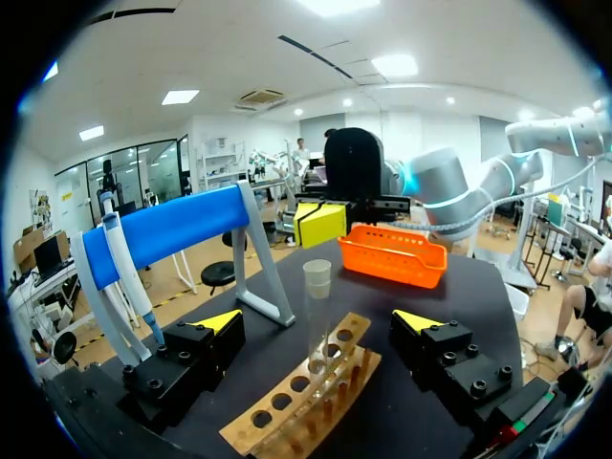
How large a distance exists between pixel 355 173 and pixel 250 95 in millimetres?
4274

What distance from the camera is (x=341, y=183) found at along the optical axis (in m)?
0.23

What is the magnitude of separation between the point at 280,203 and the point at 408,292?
15.967ft

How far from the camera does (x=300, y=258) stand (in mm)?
630

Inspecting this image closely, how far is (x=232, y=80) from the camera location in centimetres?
233.5

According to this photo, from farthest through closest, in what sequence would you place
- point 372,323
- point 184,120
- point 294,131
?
point 294,131
point 184,120
point 372,323

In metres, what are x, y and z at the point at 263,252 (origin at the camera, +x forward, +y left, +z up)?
(0.336, 0.088, -0.024)

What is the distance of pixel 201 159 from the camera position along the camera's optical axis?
3.90 meters

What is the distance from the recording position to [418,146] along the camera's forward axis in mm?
4129

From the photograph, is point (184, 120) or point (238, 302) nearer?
point (238, 302)

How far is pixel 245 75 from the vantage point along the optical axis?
2.24 meters

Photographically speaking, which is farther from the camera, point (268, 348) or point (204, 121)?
point (204, 121)

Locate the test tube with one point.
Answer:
(316,310)

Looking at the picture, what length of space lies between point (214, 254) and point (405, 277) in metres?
2.58

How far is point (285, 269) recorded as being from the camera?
1.897 ft

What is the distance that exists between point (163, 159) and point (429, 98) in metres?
6.69

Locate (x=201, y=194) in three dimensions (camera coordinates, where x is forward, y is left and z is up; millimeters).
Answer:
(256, 165, 64)

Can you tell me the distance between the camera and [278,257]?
92.30 inches
